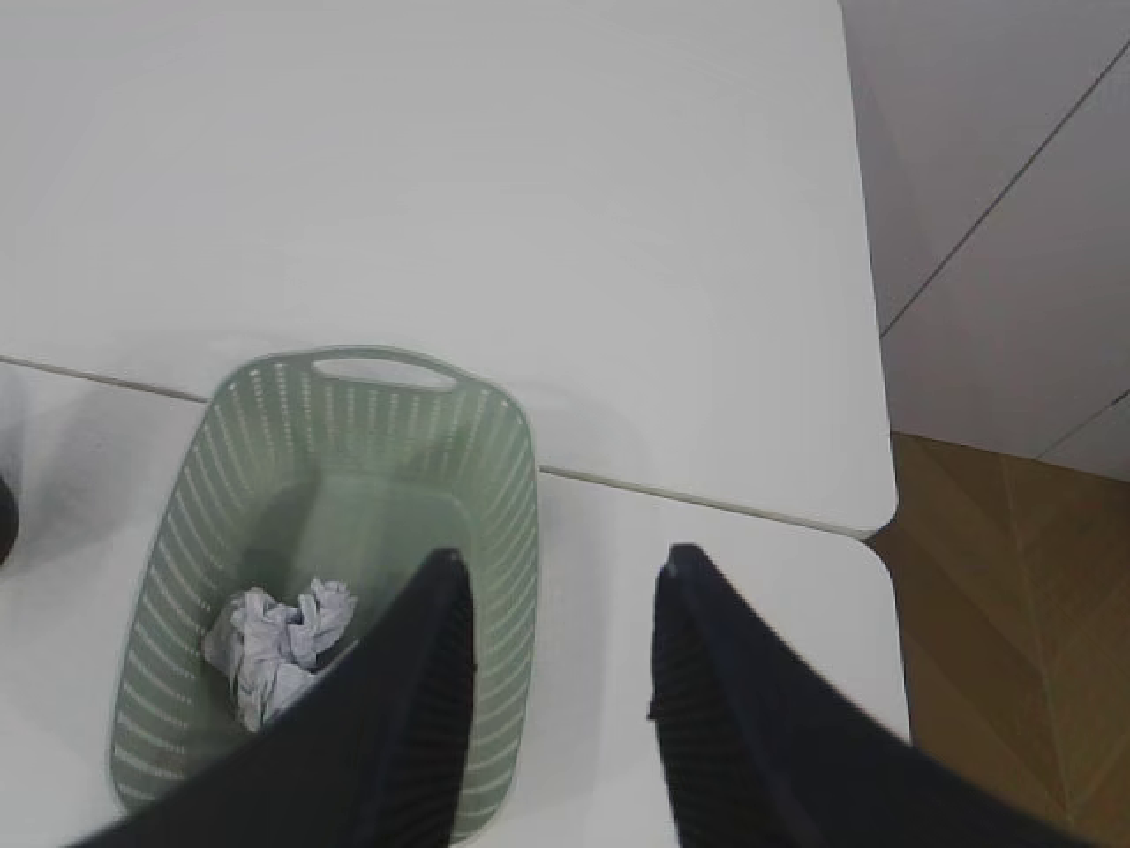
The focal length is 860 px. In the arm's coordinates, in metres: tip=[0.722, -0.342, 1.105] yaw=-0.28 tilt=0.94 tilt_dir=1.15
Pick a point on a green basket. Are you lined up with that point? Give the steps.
Green basket: pixel (504, 513)
Spot straight below the gripper: (410, 782)
Gap right in the image ≈ 0.036 m
Gap up in the image ≈ 0.121 m
Image right, in the arm's axes = (cos(yaw), sin(yaw)) = (cos(-0.28), sin(-0.28)) = (0.961, -0.276)
Image up, in the arm's axes = (-sin(yaw), cos(yaw)) = (0.276, 0.961)
Move = gap right × image right + gap up × image up = 0.036 × (0.961, -0.276) + 0.121 × (0.276, 0.961) = (0.068, 0.106) m
New position = tip + move = (0.722, -0.342) + (0.068, 0.106) = (0.790, -0.236) m
Length of the move = √(0.068² + 0.106²) = 0.126 m
Lined up (within 0.02 m)? 0.126 ≥ 0.02, so no
